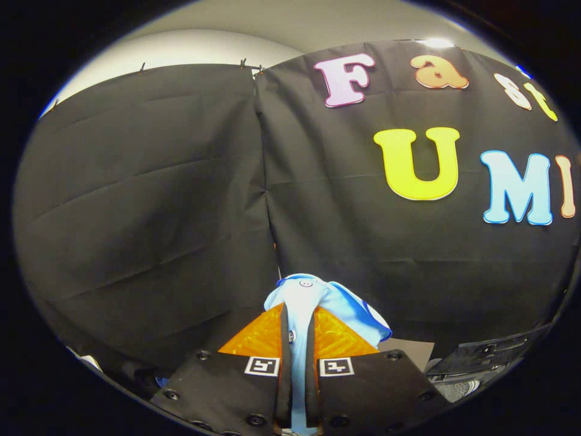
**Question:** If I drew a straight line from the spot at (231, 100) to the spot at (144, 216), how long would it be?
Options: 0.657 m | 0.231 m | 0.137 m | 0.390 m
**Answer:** 0.657 m

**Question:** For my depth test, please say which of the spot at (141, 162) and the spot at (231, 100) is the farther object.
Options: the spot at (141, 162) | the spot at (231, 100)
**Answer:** the spot at (231, 100)

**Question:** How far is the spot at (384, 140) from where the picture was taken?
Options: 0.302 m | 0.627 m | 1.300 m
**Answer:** 0.627 m

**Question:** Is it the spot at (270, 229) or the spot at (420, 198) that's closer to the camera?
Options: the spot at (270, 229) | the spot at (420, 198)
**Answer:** the spot at (420, 198)

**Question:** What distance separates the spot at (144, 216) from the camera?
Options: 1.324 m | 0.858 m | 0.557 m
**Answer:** 0.557 m

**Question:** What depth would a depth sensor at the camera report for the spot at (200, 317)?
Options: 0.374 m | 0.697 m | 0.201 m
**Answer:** 0.697 m

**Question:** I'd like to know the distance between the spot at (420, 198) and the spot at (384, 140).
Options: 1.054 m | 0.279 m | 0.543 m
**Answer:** 0.279 m

